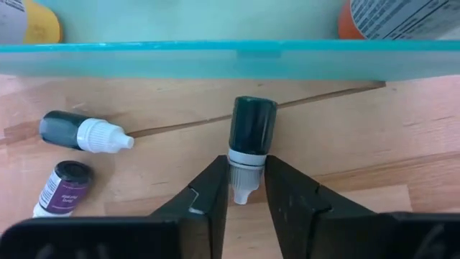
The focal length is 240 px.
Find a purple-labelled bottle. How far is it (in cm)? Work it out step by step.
Location: (62, 188)
Edges: (46, 183), (79, 201)
Span in pixels = sqrt((79 - 46)^2 + (201 - 183)^2) = 38 px
Physical span: about 1.9 cm
Distance = focal length * physical span / span in pixels = 240 * 1.9 / 38 = 12.0 cm
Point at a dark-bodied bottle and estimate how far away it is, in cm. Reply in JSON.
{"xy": [251, 140], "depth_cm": 9.8}
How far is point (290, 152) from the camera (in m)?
0.111
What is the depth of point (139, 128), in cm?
12.8
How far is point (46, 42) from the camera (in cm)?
12.6
